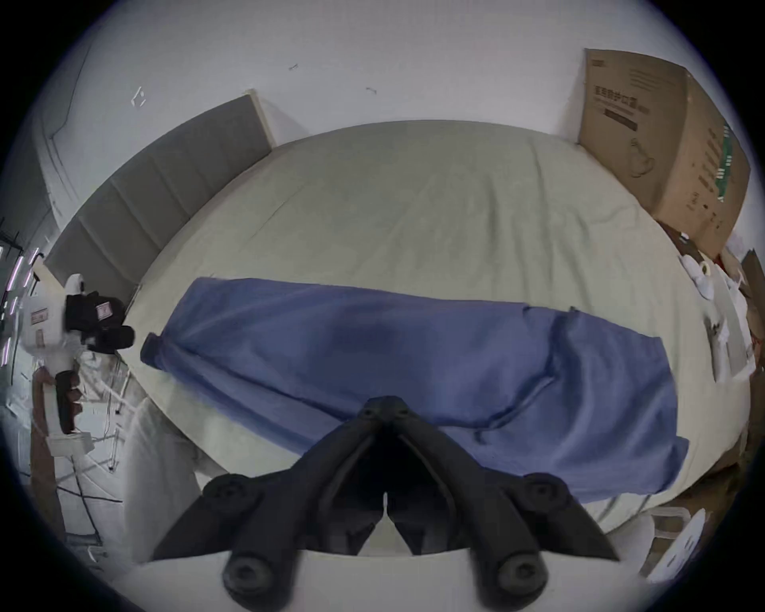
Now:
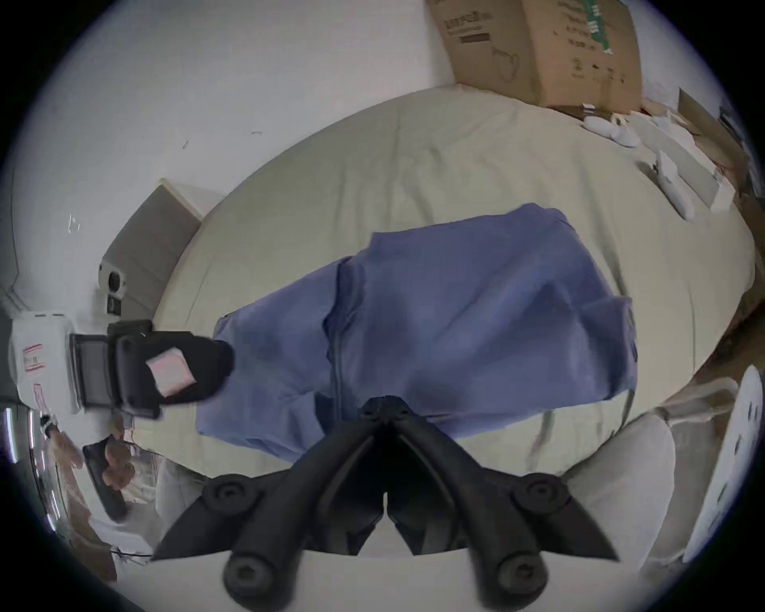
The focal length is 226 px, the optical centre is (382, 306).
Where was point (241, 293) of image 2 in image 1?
[345, 262]
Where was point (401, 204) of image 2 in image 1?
[560, 266]
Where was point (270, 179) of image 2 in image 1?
[378, 144]
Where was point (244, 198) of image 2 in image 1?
[341, 149]
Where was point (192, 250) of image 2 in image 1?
[257, 175]
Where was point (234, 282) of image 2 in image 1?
[331, 242]
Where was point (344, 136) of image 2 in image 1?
[474, 143]
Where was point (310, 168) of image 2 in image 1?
[438, 158]
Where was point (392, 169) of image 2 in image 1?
[544, 218]
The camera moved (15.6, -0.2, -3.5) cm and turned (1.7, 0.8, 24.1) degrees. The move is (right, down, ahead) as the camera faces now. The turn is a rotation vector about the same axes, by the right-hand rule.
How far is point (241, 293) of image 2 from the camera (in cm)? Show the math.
Match in image 1: (345, 262)
Lens distortion: too large to triangulate
Depth ≈ 31.5 cm
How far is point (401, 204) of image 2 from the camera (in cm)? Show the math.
Match in image 1: (560, 266)
Lens distortion: too large to triangulate
Depth ≈ 26.2 cm
